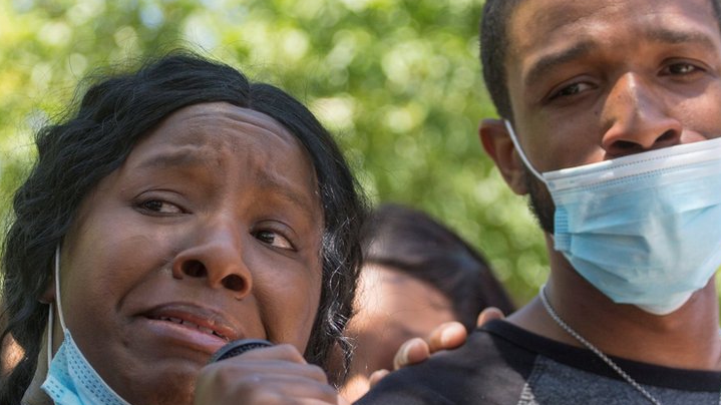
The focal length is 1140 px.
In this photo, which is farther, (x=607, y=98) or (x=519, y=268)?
(x=519, y=268)

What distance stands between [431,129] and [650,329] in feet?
10.2

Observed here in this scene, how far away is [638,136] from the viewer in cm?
281

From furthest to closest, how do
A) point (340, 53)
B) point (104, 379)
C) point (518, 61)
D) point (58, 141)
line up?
point (340, 53) → point (518, 61) → point (58, 141) → point (104, 379)

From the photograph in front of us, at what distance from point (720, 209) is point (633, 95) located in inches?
16.0

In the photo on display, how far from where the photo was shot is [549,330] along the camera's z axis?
302 centimetres

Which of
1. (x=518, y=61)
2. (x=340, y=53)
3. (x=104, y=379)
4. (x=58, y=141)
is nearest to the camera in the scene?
(x=104, y=379)

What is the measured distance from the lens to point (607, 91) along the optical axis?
9.46ft

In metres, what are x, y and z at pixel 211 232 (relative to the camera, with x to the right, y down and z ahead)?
(-0.29, 0.06, 2.21)

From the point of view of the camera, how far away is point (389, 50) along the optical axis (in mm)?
5727

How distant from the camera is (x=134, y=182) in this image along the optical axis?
91.8 inches

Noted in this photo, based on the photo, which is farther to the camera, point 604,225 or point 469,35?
point 469,35

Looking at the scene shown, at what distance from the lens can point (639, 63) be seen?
114 inches

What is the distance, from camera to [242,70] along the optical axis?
2.99m

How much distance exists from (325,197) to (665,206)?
88cm

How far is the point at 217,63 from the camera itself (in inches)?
110

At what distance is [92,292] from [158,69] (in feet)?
2.26

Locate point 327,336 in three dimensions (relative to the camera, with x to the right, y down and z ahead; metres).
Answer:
(-0.08, 0.32, 2.69)

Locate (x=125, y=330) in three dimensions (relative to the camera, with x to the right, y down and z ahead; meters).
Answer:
(-0.45, 0.24, 2.17)

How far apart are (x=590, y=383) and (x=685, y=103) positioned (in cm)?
76

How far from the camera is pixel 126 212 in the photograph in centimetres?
229

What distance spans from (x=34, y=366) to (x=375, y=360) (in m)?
1.64

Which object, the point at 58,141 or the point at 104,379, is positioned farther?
the point at 58,141
